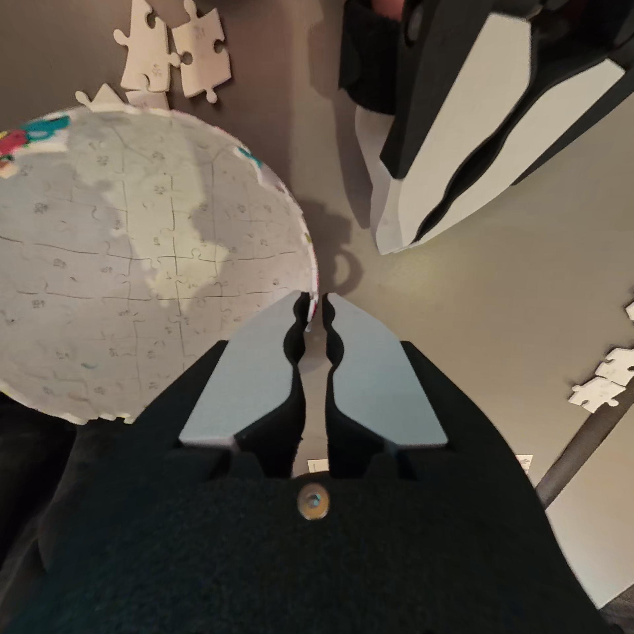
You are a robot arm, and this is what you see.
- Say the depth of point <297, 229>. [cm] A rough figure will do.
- 13 centimeters
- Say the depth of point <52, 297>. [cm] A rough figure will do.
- 12 centimeters
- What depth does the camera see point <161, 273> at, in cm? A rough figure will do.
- 17 centimeters
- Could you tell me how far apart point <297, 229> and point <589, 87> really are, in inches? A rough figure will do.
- 4 inches
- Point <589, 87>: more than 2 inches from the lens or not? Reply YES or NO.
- YES
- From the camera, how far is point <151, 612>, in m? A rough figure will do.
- 0.04 meters
